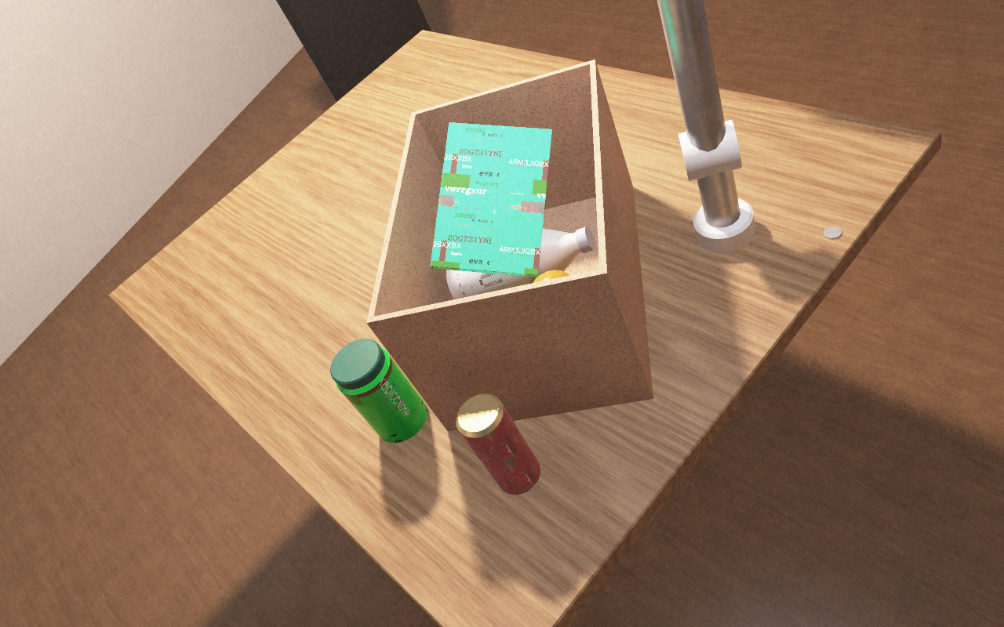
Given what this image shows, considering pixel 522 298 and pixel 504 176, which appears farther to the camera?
pixel 504 176

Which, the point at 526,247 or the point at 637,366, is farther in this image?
the point at 526,247

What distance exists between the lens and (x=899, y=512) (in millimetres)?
1462

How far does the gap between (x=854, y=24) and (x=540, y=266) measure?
2.036 metres

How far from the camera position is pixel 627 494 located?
831mm

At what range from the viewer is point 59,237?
3007mm

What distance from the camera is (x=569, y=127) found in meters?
1.062

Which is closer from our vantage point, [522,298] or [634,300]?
[522,298]

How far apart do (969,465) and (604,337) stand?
1055 millimetres

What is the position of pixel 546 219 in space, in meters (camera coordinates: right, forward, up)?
(0.067, 1.160, 0.141)

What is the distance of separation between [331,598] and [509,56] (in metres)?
1.251

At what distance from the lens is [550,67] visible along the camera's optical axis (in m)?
1.439

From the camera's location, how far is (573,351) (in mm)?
837

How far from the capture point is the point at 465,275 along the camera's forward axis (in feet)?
3.199

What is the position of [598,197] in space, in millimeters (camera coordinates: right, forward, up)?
(102, 817, 123)

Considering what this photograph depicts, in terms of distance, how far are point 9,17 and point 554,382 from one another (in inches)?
111.54

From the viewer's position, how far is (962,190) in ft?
6.189
